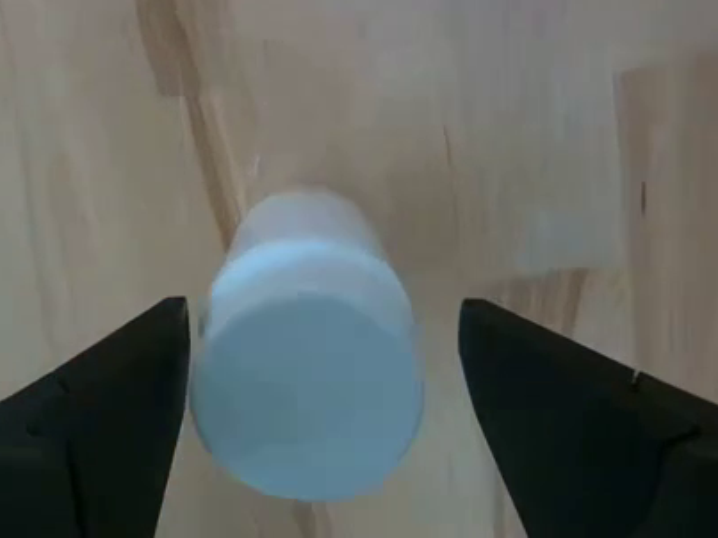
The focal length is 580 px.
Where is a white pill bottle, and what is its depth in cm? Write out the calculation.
Pixel: (305, 350)
Opposite edges: (200, 346), (417, 346)
Size in pixels = 417 - 200 = 217 px
True size ≈ 3.2 cm
Depth = focal length × true size / size in pixels = 580 × 3.2 / 217 = 8.6 cm
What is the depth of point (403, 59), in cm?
14.2
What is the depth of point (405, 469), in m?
0.168
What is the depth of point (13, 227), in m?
0.157
